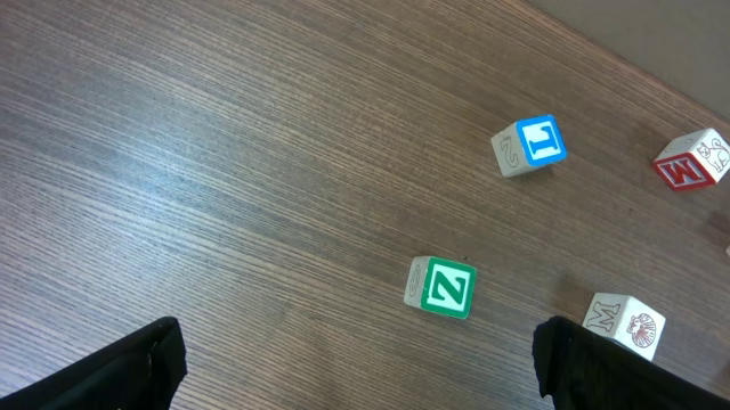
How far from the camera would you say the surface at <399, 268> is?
approximately 24 cm
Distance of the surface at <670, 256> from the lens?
approximately 28 cm
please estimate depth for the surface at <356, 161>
approximately 25 cm
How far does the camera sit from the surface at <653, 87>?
approximately 31 cm
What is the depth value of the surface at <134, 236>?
approximately 21 cm
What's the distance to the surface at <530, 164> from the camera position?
approximately 23 cm
